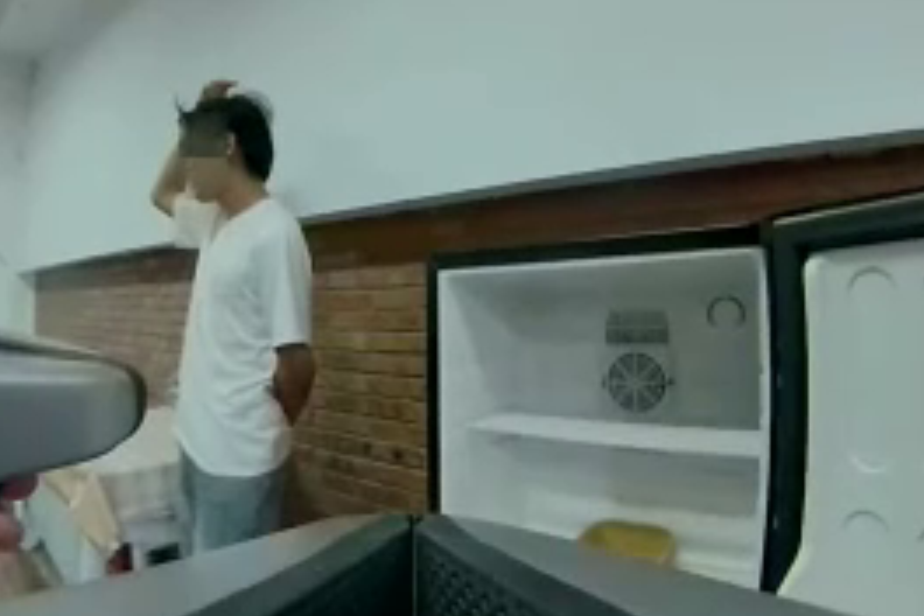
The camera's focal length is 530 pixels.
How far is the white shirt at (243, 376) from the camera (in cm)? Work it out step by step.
True size ≈ 61.5 cm
Edge pixels: (243, 211), (243, 474)
Apparent size = 474 − 211 = 263 px
Depth = focal length × true size / apparent size = 530 × 61.5 / 263 = 123.9 cm
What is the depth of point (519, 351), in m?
0.793
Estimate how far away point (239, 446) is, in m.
1.142
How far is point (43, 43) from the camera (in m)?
3.041
